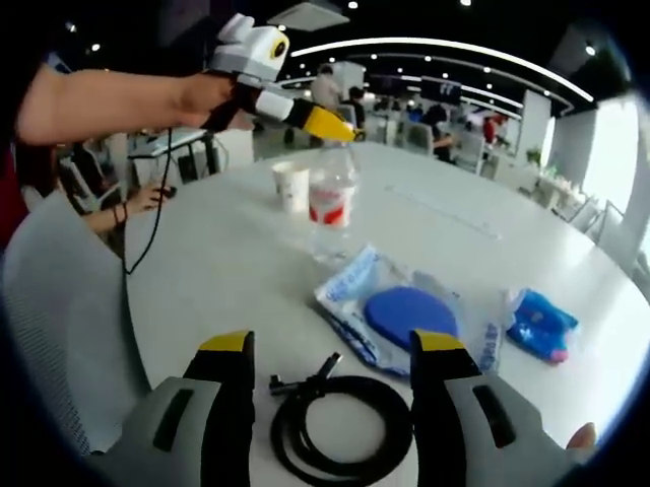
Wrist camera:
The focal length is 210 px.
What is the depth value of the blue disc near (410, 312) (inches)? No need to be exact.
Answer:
Depth: 8 in.
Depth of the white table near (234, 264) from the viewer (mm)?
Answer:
Maybe 276 mm.
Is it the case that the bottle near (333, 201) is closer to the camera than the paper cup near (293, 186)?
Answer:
yep
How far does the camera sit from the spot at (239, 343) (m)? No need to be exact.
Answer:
About 0.09 m.
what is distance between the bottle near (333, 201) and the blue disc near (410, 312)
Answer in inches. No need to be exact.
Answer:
Close to 6 in.
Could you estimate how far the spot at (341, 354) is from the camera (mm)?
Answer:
I'd say 183 mm.
